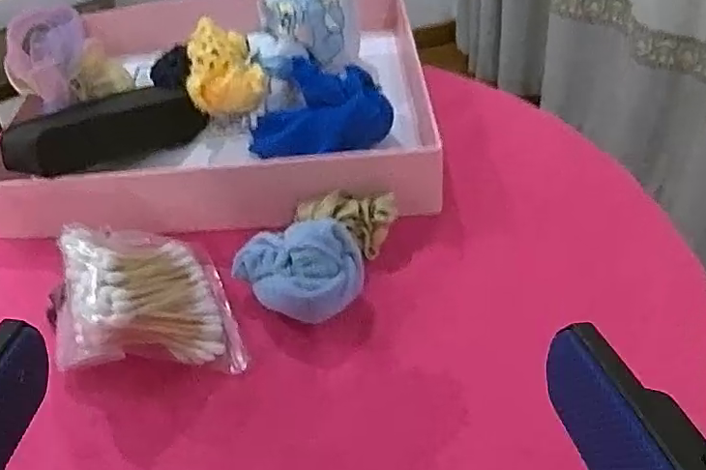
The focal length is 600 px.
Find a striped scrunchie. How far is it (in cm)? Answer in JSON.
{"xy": [349, 212], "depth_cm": 30.7}
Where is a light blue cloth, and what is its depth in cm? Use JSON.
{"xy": [301, 275], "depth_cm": 27.3}
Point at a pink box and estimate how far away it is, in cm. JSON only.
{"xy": [203, 185], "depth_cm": 32.5}
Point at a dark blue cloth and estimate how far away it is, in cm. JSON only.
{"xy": [321, 122], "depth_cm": 35.6}
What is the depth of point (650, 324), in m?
0.253
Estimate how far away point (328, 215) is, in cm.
30.3
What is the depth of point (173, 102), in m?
0.395
